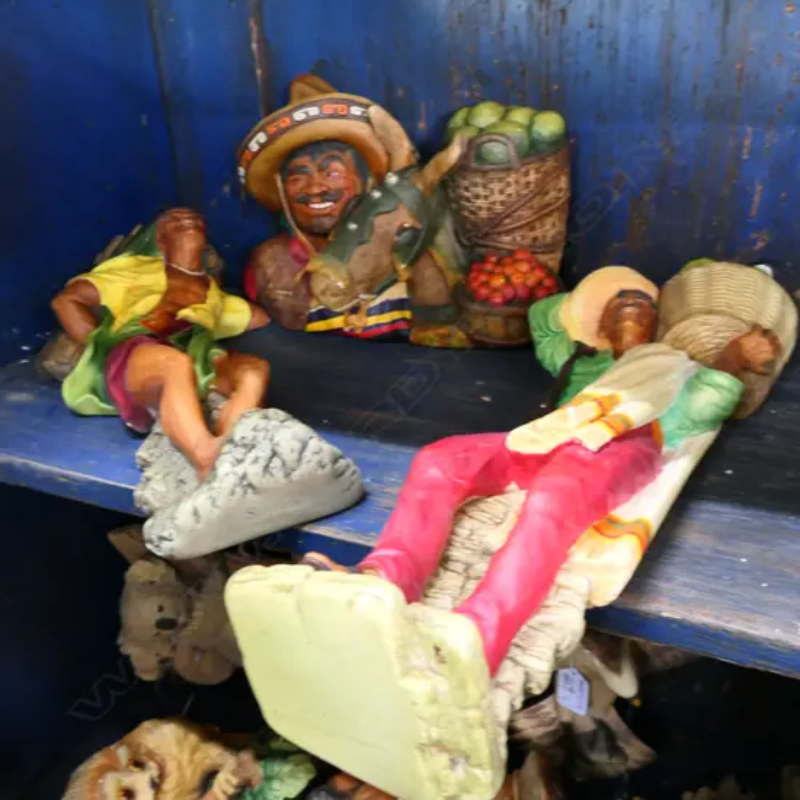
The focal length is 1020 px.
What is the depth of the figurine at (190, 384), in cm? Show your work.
Endpoints: (106, 260), (267, 535)
True size ≈ 21.7 cm
Size in the image = √((267 - 106)² + (535 - 260)²) = 319 px
Distance from the camera = focal length × true size / size in the image = 1020 × 21.7 / 319 = 69.4 cm
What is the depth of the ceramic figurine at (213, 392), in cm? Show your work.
Endpoints: (104, 261), (268, 534)
True size ≈ 21.7 cm
Size in the image = √((268 - 104)² + (534 - 261)²) = 318 px
Distance from the camera = focal length × true size / size in the image = 1020 × 21.7 / 318 = 69.6 cm
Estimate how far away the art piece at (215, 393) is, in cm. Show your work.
Endpoints: (164, 212), (341, 510)
True size ≈ 23.7 cm
Size in the image = √((341 - 164)² + (510 - 212)²) = 347 px
Distance from the camera = focal length × true size / size in the image = 1020 × 23.7 / 347 = 69.7 cm
